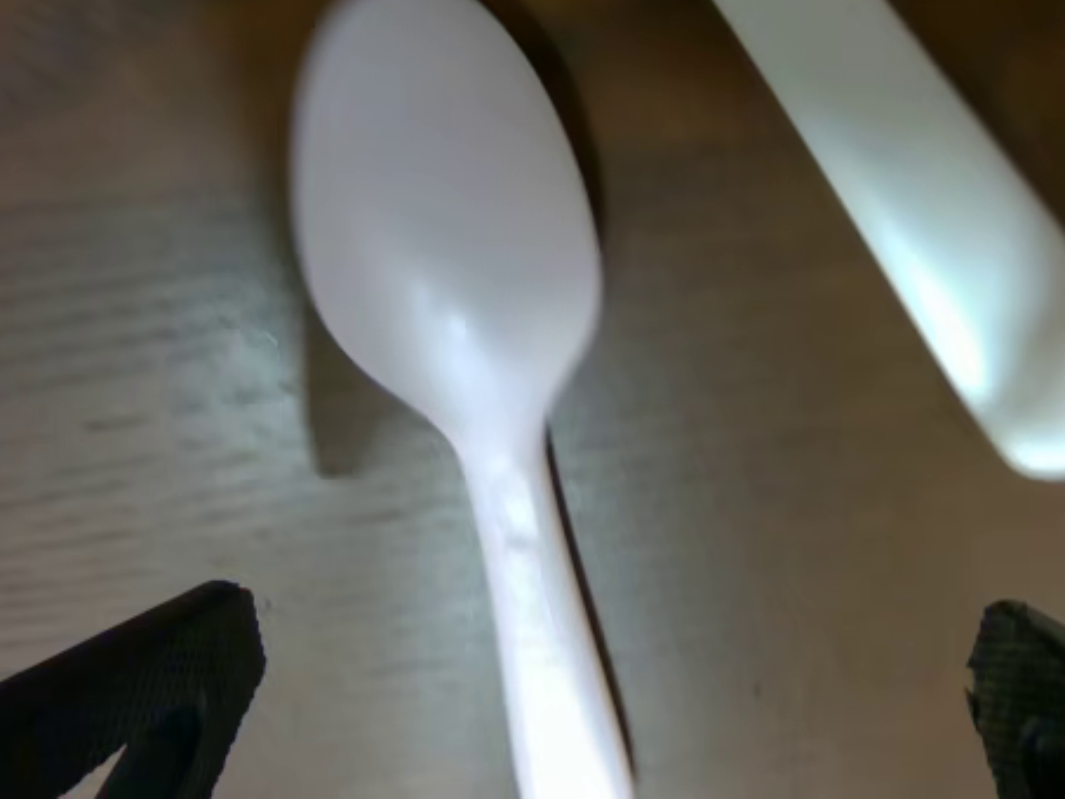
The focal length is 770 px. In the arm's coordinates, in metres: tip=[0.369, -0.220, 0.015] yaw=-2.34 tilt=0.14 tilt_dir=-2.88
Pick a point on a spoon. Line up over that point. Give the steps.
Spoon: pixel (440, 207)
Spot straight below the gripper: (587, 513)
Gap right in the picture ≈ -0.017 m
Gap up in the picture ≈ 0.052 m
Picture right, in the arm's axes = (cos(yaw), sin(yaw)) = (cos(-2.34), sin(-2.34)) = (-0.696, -0.718)
Picture up, in the arm's axes = (-sin(yaw), cos(yaw)) = (0.718, -0.696)
Move = gap right × picture right + gap up × picture up = -0.017 × (-0.696, -0.718) + 0.052 × (0.718, -0.696) = (0.049, -0.024) m
New position = tip + move = (0.369, -0.220) + (0.049, -0.024) = (0.418, -0.244) m
Length of the move = √(0.049² + (-0.024)²) = 0.055 m
Lined up already (within 0.02 m)? 0.055 ≥ 0.02, so no
